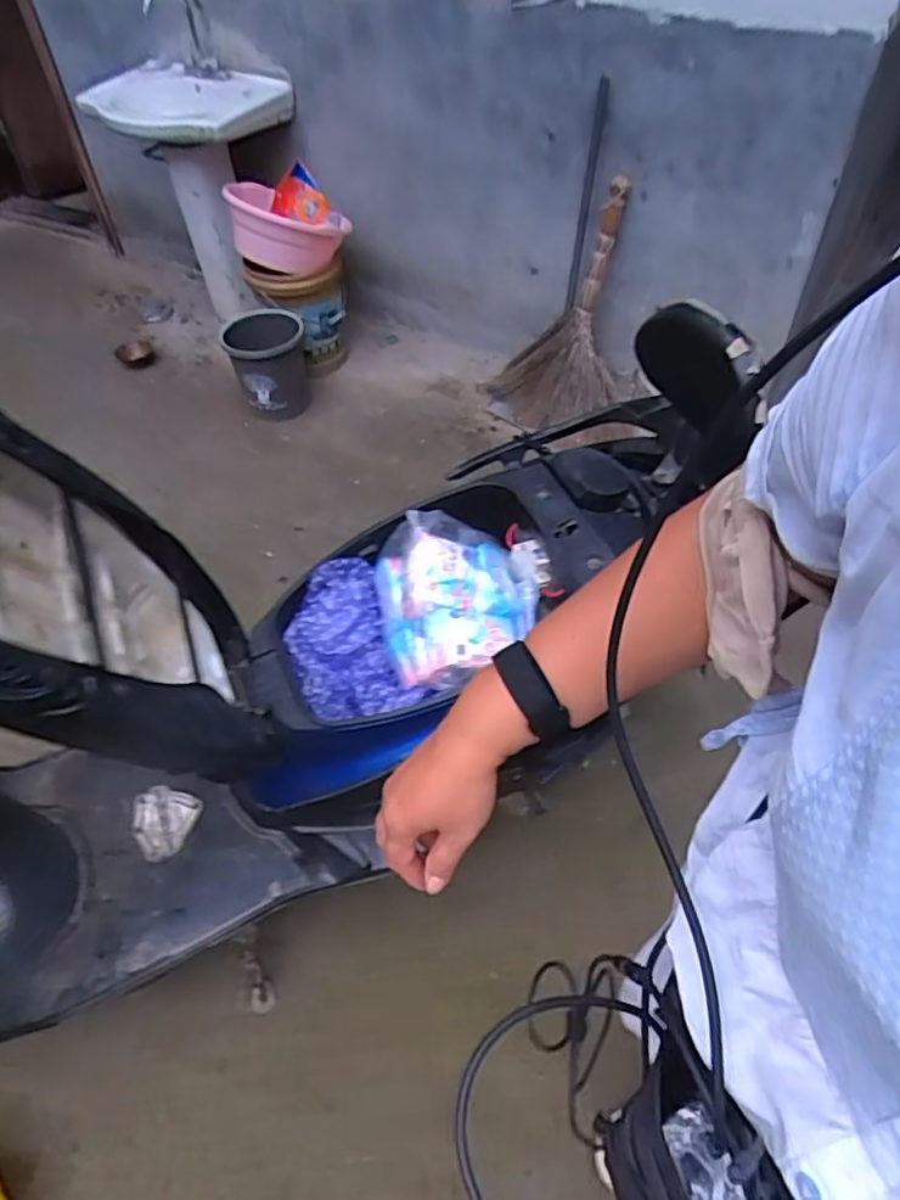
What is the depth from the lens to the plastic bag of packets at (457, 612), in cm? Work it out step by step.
Edges: (440, 511), (440, 690)
Actual span across the line of sight ≈ 25.9 cm
Span in pixels = 690 - 511 = 179 px
Focal length ≈ 720 px
Depth = focal length × actual span / span in pixels = 720 × 25.9 / 179 = 104.2 cm
